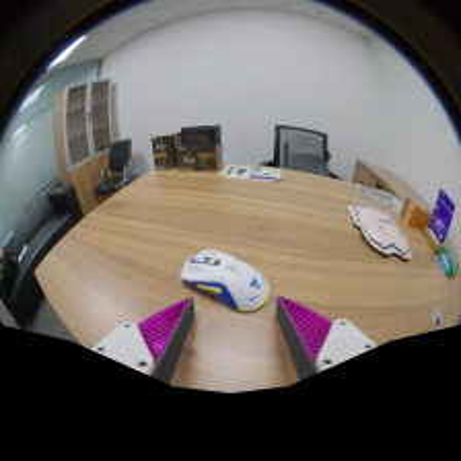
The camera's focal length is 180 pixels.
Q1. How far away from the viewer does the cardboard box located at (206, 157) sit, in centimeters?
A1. 58.9cm

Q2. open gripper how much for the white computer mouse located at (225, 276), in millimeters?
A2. 57mm

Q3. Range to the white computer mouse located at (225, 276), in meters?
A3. 0.208m

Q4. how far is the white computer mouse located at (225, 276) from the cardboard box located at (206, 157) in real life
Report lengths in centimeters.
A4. 49.6cm

